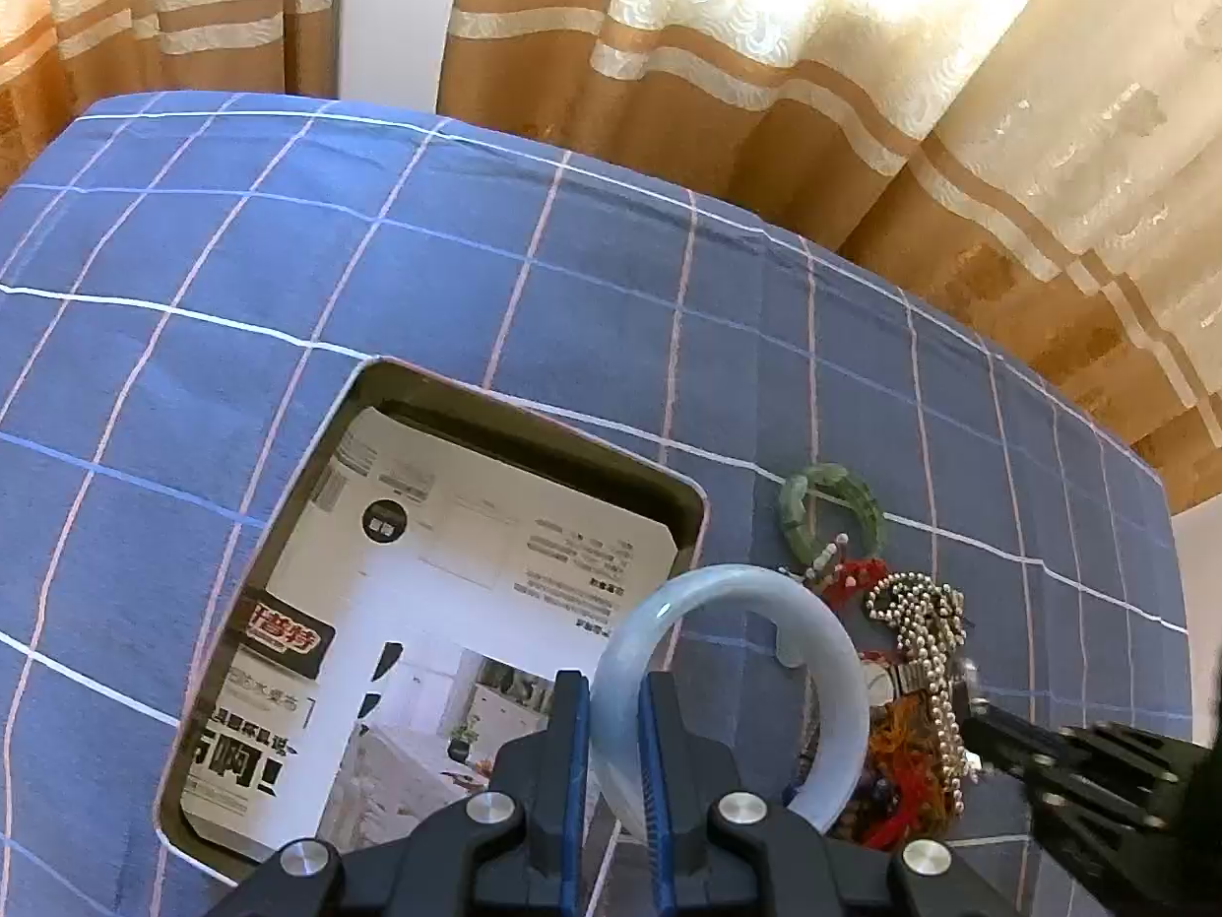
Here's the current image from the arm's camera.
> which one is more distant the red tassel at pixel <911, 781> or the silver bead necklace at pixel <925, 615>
The silver bead necklace
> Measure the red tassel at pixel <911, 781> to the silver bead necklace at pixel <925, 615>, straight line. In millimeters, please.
Roughly 97 millimetres
